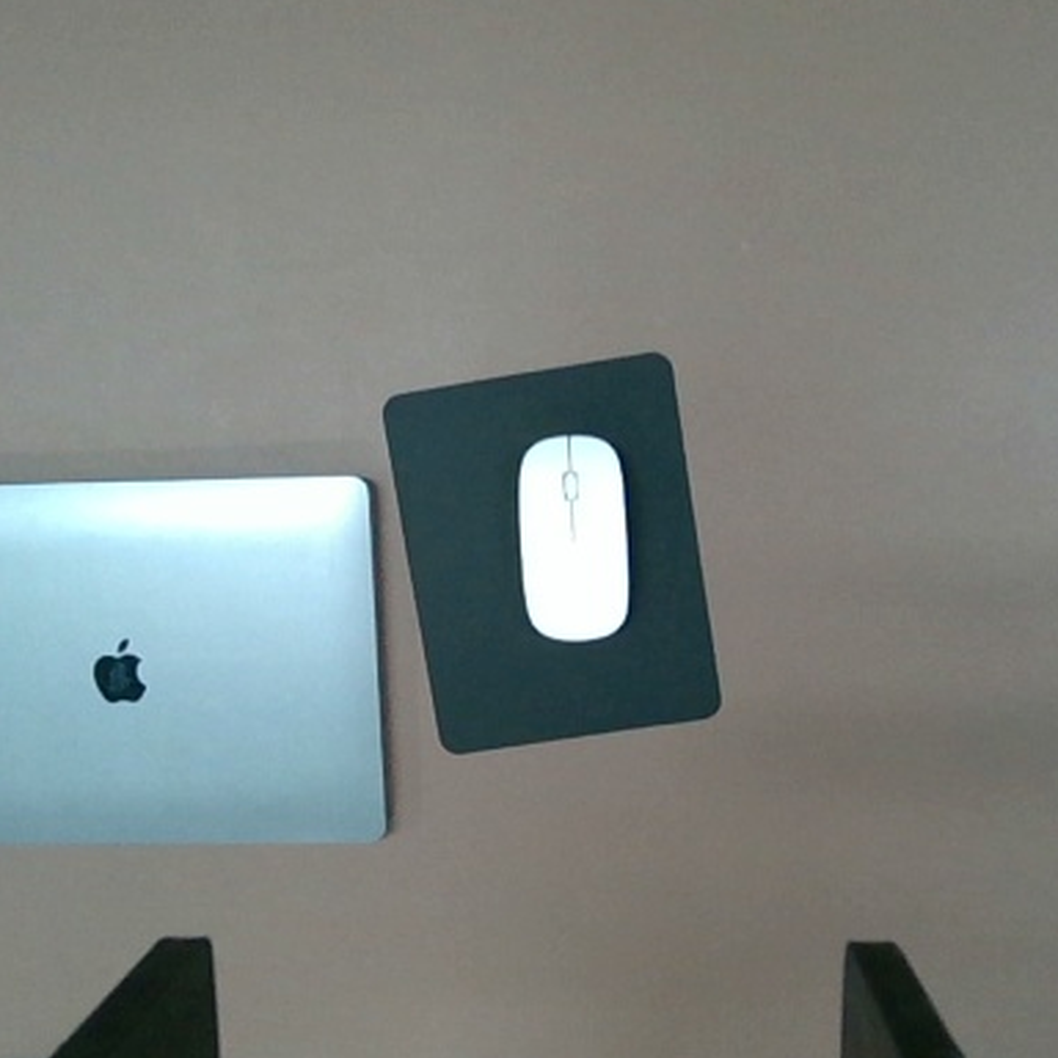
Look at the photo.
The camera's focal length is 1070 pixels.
What width must the gripper clear to close on the mouse near (571,472) (m)? Reply in plain English.

Roughly 0.059m.

What's the real length of the mouse near (571,472), longest dimension (m)? Reply in plain English.

Roughly 0.113m.

